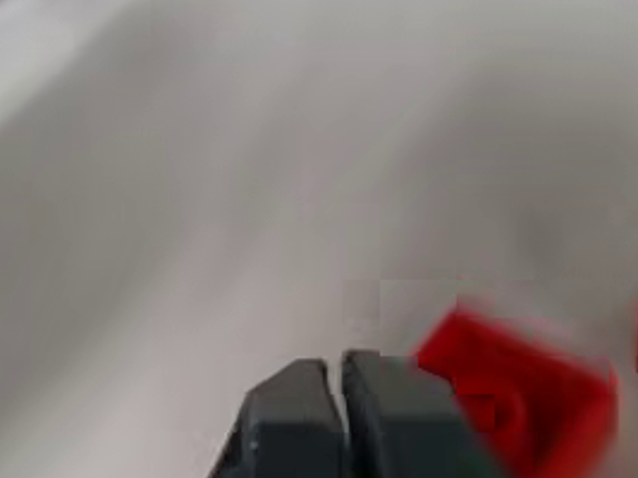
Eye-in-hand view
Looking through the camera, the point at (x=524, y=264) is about 8 in away.
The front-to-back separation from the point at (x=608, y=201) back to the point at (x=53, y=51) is 4 in.
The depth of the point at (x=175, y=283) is 9 in.
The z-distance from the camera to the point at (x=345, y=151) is 10 in.
